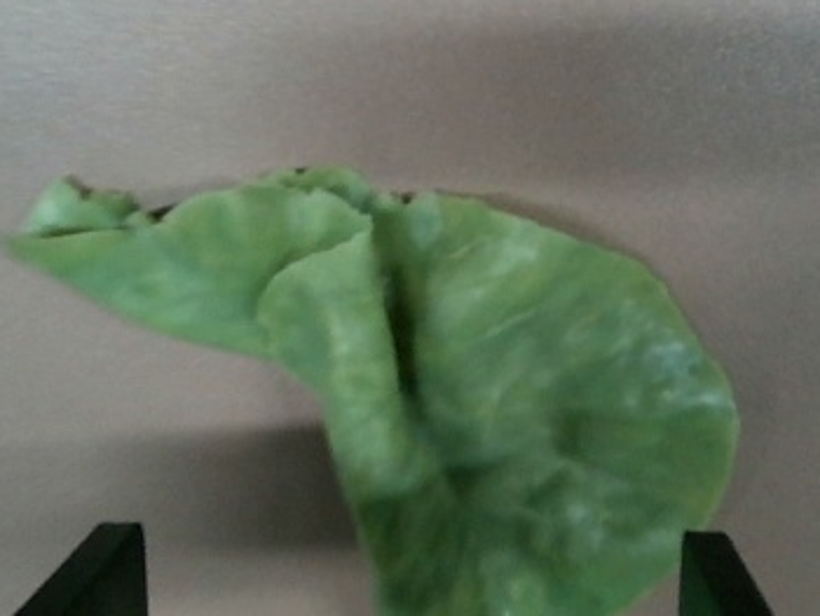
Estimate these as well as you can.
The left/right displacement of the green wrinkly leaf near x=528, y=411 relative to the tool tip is 2 centimeters right.
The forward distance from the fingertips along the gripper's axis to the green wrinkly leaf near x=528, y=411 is 2 centimeters.
